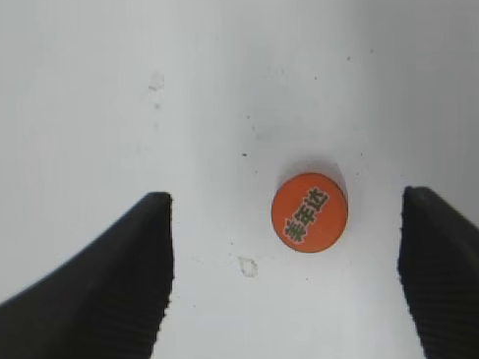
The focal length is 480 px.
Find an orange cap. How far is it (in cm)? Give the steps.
Location: (311, 204)
Edges: (309, 173), (309, 252)
Span in the image = 252 − 173 = 79 px
True span ≈ 2.8 cm
Distance = focal length × true span / span in the image = 480 × 2.8 / 79 = 17.0 cm
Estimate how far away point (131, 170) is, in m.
0.20
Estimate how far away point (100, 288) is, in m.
0.08
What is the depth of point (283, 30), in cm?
19.1
